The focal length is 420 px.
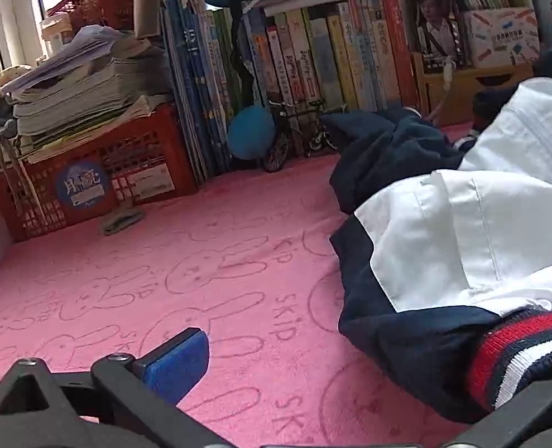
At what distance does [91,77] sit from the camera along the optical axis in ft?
1.661

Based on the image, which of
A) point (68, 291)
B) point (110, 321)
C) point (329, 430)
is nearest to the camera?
point (329, 430)

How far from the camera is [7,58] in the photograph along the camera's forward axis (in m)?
0.695

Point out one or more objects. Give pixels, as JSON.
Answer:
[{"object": "striped hem", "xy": [537, 346]}]

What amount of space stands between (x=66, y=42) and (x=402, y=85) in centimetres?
51.1

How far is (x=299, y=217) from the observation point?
441 mm

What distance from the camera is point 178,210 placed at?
0.556 metres

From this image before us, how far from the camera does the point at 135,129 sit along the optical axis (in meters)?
0.578

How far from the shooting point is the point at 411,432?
0.600 ft

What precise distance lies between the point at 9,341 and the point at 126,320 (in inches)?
6.32

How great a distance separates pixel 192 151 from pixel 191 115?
0.054 m

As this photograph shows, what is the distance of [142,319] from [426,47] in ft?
1.773

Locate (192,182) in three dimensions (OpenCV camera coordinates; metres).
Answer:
(-0.124, -0.061, 0.610)

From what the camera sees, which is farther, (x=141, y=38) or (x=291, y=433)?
(x=141, y=38)

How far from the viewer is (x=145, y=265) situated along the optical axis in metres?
0.436

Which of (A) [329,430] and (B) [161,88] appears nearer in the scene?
(A) [329,430]

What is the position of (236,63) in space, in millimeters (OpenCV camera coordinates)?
(-61, -227, 565)

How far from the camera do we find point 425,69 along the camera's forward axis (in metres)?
0.572
